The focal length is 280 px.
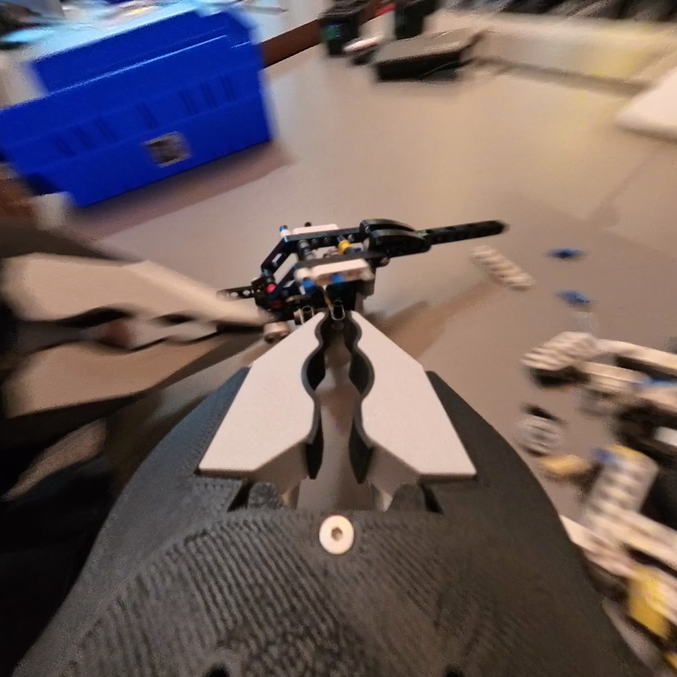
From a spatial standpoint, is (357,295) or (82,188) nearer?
(357,295)

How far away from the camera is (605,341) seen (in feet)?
0.546

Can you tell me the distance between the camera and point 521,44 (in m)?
0.423

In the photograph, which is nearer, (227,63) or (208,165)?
(227,63)

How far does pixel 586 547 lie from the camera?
12.2 cm

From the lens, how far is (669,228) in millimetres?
211

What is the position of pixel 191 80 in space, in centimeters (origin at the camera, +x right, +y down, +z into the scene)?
(-15.4, -27.2, 29.9)

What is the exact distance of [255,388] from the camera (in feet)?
0.282

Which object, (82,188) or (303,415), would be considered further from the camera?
(82,188)

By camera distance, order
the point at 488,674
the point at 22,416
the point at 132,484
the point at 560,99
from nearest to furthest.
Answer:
the point at 488,674, the point at 132,484, the point at 22,416, the point at 560,99

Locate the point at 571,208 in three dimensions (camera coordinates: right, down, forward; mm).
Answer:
(193, -108, 236)

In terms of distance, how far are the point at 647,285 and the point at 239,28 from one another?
509 millimetres

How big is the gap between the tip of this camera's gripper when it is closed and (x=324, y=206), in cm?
17.9

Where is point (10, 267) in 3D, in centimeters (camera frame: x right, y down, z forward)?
(-13.1, -2.8, 11.3)

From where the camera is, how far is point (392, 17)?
0.463m

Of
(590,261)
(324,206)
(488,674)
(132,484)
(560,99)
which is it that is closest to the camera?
(488,674)

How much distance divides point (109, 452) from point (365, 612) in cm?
20.7

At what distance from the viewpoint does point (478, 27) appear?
48.7cm

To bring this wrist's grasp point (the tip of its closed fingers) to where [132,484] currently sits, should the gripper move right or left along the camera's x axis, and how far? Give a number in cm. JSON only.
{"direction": "left", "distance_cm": 4.6}

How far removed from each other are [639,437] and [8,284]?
28.9cm

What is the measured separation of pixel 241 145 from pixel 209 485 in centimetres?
43.0

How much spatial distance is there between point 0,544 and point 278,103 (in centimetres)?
57.5

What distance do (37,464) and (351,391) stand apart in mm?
216

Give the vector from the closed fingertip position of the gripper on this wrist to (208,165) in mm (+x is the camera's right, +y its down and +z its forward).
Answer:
(-169, -210, 216)

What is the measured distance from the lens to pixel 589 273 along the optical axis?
0.658 feet

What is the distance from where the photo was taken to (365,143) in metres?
0.341

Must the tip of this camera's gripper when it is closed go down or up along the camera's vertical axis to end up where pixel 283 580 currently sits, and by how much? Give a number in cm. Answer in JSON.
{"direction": "down", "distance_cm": 5.2}
